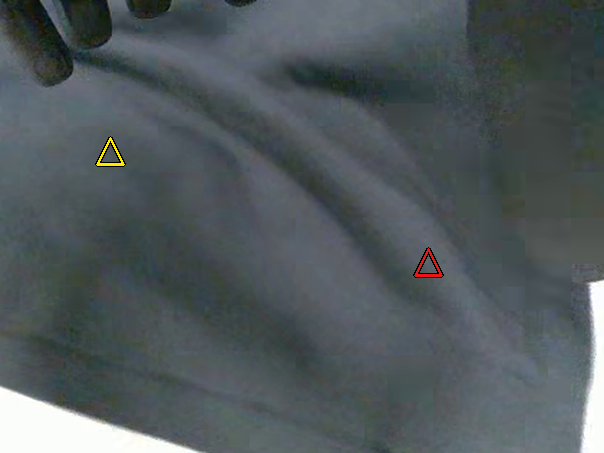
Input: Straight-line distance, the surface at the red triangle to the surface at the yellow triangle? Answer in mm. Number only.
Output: 145
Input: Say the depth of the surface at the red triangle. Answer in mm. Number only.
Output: 234
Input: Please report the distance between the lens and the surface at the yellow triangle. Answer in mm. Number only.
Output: 245
